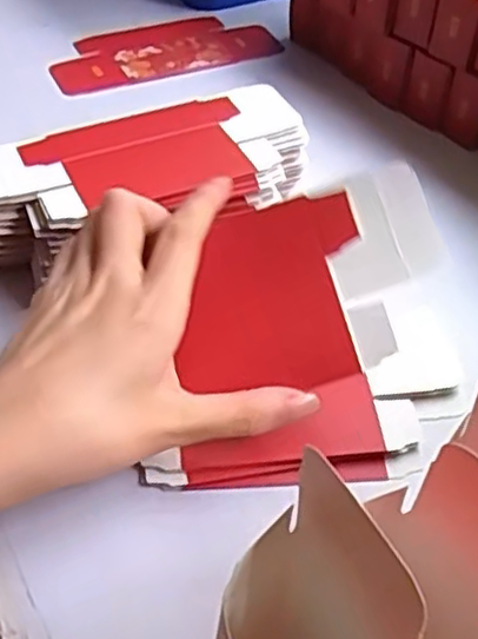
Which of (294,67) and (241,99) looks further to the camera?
(294,67)

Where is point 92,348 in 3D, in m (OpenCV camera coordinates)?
(-0.054, 0.010, 0.285)

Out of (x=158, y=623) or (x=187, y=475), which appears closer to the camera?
(x=158, y=623)

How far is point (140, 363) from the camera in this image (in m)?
0.29

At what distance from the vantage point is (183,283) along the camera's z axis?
11.84 inches

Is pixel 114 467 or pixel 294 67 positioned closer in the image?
pixel 114 467

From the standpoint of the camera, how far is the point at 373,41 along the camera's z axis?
504 millimetres

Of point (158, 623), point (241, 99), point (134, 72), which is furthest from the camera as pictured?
point (134, 72)

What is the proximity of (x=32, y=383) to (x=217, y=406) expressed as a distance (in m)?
0.07

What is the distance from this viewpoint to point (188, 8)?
1.978 feet

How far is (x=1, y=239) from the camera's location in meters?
0.38

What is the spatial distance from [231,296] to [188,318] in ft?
0.07

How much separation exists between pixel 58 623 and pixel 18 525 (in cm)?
4.2

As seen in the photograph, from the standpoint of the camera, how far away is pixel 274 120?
40.7 cm

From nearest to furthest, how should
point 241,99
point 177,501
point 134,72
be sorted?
point 177,501 → point 241,99 → point 134,72

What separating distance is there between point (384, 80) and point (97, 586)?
0.38 m

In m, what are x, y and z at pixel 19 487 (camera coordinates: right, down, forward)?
(-0.078, 0.059, 0.278)

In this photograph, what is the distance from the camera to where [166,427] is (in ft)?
0.96

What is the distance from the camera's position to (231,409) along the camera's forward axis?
0.991ft

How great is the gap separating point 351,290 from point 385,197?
41 millimetres

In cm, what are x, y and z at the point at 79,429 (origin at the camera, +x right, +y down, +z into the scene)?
(-5.7, 3.9, 27.7)

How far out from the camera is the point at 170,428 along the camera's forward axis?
294 mm

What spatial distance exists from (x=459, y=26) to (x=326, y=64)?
0.12 m
